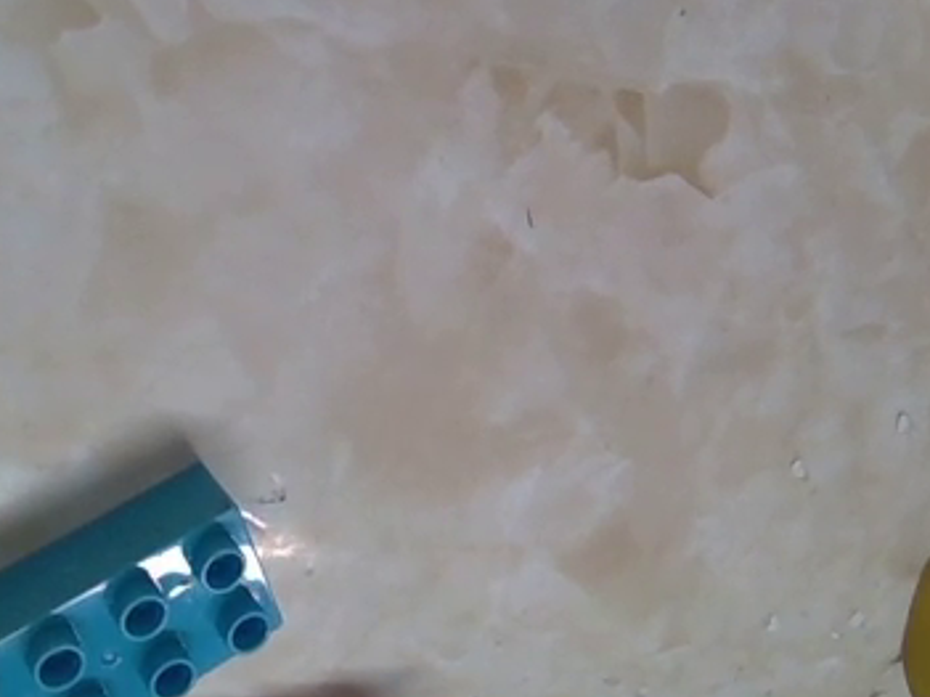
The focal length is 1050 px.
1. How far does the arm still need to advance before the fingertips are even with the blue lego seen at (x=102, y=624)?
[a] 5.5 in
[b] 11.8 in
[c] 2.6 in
c
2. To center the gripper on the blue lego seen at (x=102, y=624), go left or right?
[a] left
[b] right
a
